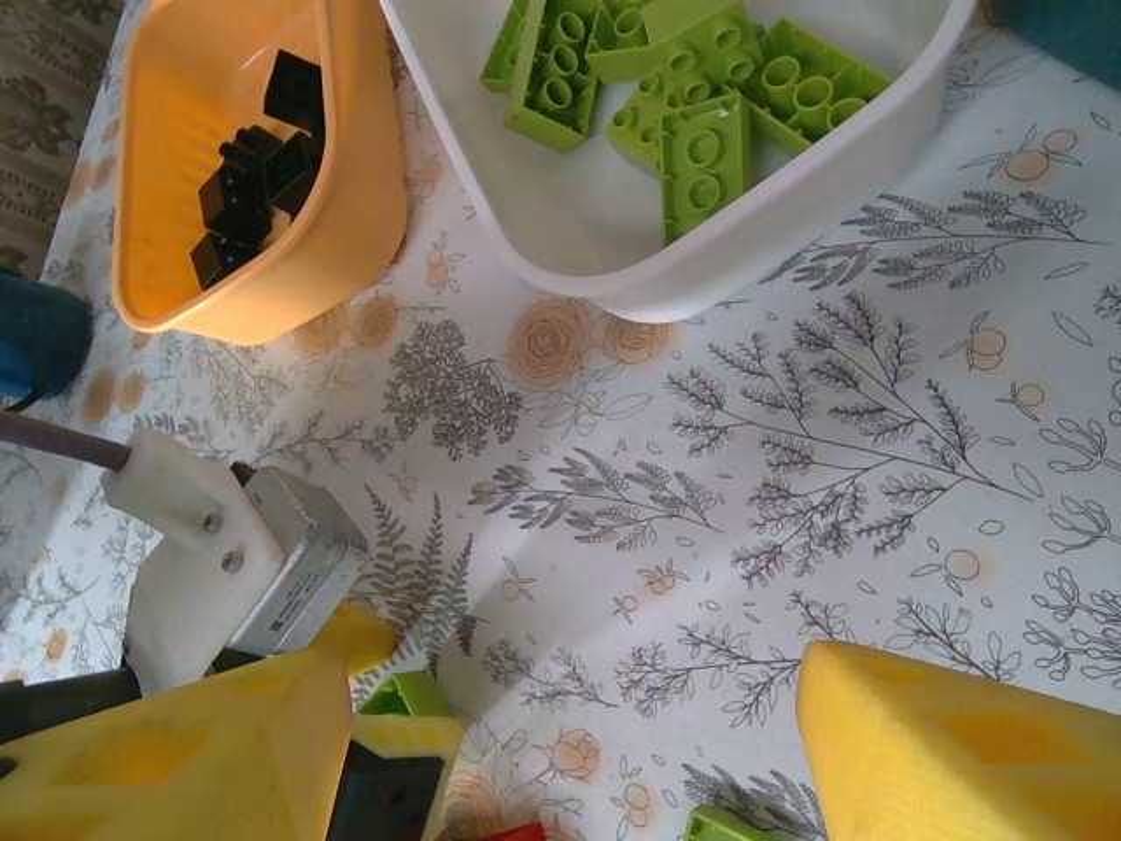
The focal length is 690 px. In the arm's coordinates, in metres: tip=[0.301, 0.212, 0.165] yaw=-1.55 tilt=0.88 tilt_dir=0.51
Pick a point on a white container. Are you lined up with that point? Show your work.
White container: at (573, 219)
Spot straight below the gripper: (803, 654)
Gap right in the image ~ -0.071 m
Gap up in the image ~ 0.179 m
Image right, in the arm's axes = (cos(yaw), sin(yaw)) = (cos(-1.55), sin(-1.55)) = (0.021, -1.000)
Image up, in the arm's axes = (-sin(yaw), cos(yaw)) = (1.000, 0.021)
Move = gap right * image right + gap up * image up = -0.071 * (0.021, -1.000) + 0.179 * (1.000, 0.021) = (0.178, 0.075) m
Goal = tip + move = (0.301, 0.212) + (0.178, 0.075) = (0.479, 0.287) m
Length of the move = sqrt(0.178**2 + 0.075**2) = 0.193 m
Lined up (within 0.02 m)? 0.193 >= 0.02, so no
